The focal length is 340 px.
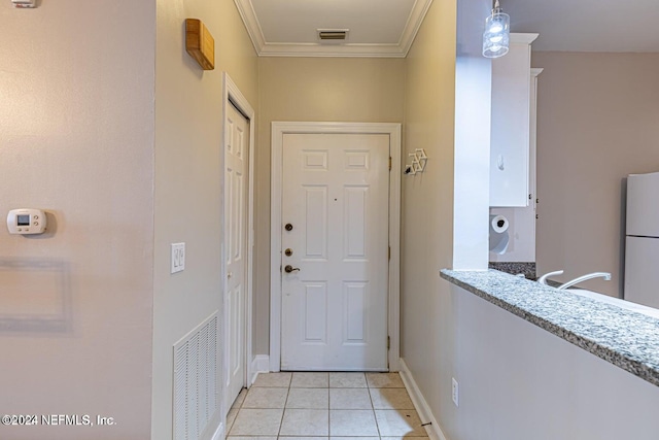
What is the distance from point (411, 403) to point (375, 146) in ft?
6.62

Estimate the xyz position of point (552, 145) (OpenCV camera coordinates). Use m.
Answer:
(1.87, -0.62, 2.84)

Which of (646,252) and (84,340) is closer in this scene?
(84,340)

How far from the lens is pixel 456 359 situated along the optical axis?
169cm

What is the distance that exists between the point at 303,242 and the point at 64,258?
6.06 ft

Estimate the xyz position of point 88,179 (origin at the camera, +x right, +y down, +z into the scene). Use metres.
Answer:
(-0.88, -0.15, 1.23)

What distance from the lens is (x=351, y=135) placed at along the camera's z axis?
2908 mm

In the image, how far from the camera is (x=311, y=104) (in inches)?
114

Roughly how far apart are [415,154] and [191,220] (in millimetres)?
1658

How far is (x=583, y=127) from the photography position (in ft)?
9.34

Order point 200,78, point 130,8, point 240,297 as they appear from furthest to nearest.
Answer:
point 240,297 > point 200,78 > point 130,8

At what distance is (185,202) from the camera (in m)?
1.47

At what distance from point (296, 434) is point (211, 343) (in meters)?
0.82

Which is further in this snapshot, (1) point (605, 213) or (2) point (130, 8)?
(1) point (605, 213)

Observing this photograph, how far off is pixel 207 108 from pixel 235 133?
0.63 metres

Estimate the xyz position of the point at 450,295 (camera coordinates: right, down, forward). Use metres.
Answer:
(0.64, 0.39, 1.77)

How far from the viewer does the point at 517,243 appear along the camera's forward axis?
2.17 meters

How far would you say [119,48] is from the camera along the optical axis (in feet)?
4.00

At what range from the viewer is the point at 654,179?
2525 millimetres

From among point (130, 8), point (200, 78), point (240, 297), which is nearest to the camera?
point (130, 8)

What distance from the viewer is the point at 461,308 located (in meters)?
1.63

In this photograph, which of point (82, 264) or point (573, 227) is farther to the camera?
point (573, 227)

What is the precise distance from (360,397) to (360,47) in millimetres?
2765
